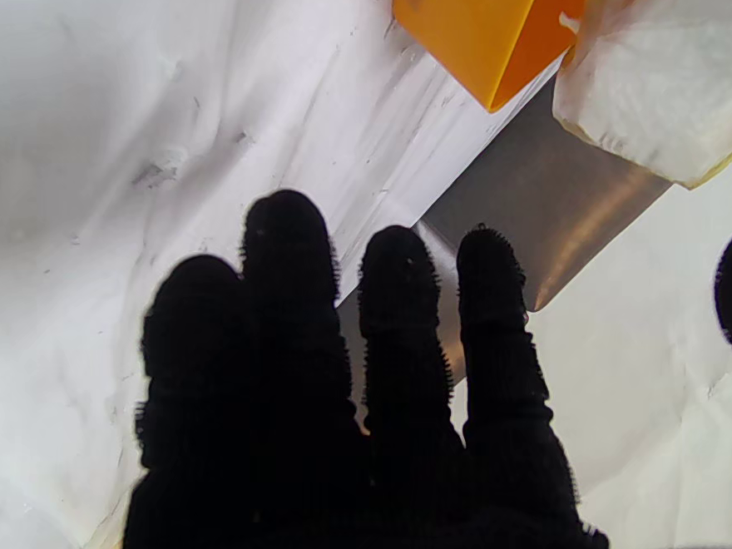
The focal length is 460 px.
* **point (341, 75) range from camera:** 20.4 cm
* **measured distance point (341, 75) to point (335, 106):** 1.8 cm
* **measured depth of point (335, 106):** 21.9 cm
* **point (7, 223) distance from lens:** 13.9 cm
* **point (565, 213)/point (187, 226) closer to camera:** point (187, 226)
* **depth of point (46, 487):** 30.9 cm
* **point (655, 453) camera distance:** 47.1 cm
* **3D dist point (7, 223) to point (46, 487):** 25.1 cm
